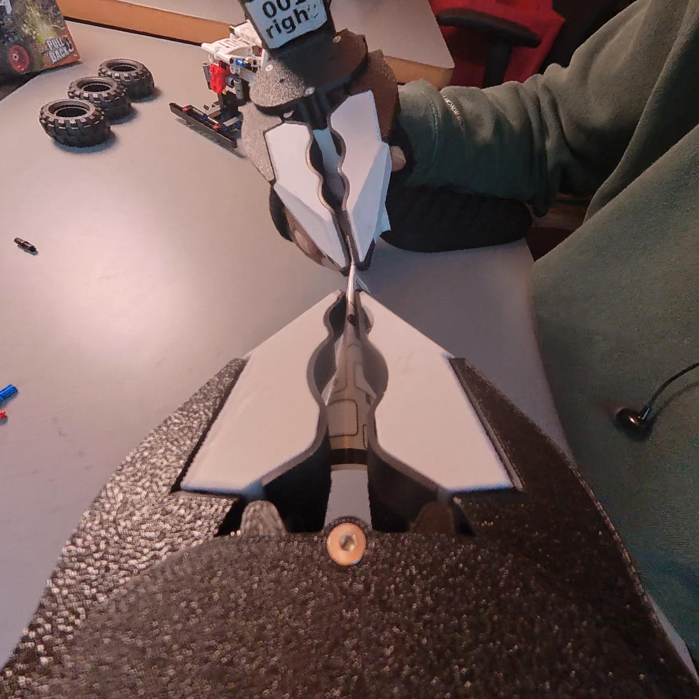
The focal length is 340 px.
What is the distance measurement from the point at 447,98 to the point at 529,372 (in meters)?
0.259

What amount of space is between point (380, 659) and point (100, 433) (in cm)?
21.9

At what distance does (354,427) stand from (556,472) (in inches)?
2.56

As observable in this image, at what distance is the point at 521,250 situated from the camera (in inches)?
13.54

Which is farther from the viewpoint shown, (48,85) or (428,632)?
(48,85)

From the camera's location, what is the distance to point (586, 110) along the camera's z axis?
0.896 ft

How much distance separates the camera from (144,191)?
0.317m

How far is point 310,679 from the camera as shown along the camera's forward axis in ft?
0.138

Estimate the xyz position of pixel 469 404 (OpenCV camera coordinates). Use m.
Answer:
(0.030, 0.013, 0.083)

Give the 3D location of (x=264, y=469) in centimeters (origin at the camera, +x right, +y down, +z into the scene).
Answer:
(-1.7, 2.4, 6.9)

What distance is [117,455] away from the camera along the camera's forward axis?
0.199 m

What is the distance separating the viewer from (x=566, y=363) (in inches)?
9.82

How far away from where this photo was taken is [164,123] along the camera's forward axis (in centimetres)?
38.0

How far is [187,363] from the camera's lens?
0.233m

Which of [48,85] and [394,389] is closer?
[394,389]

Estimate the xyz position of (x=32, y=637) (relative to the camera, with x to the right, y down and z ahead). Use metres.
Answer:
(-0.044, 0.040, 0.050)

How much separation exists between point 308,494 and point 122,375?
0.662 ft

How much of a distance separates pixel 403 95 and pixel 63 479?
1.201 feet

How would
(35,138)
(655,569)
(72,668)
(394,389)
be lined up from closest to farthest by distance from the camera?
(72,668), (394,389), (655,569), (35,138)

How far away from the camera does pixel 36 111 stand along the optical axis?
1.178 ft

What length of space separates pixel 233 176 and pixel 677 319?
0.386 m

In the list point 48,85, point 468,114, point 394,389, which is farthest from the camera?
point 48,85

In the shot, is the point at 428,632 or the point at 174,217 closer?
the point at 428,632
